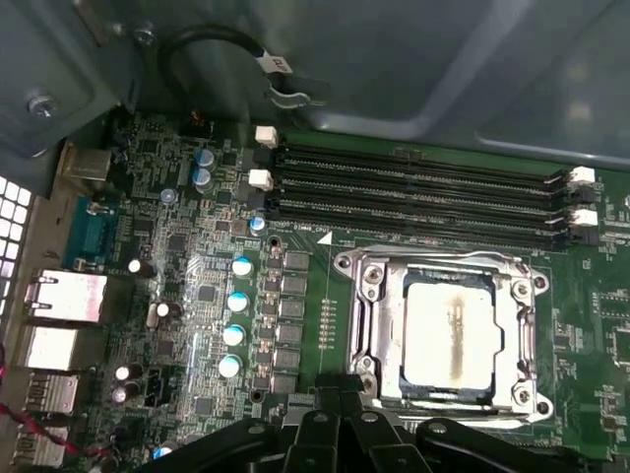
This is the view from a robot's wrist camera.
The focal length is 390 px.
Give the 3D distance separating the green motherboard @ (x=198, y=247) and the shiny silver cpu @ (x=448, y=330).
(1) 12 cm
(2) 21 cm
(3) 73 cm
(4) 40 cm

1

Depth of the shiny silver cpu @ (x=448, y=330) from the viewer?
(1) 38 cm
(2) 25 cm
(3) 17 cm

3

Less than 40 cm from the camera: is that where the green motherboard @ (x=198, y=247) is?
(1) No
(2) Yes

2

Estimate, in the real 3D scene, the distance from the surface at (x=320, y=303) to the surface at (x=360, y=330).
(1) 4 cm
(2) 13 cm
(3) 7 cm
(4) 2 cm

4

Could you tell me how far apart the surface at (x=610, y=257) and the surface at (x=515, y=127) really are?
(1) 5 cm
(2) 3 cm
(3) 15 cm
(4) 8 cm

4

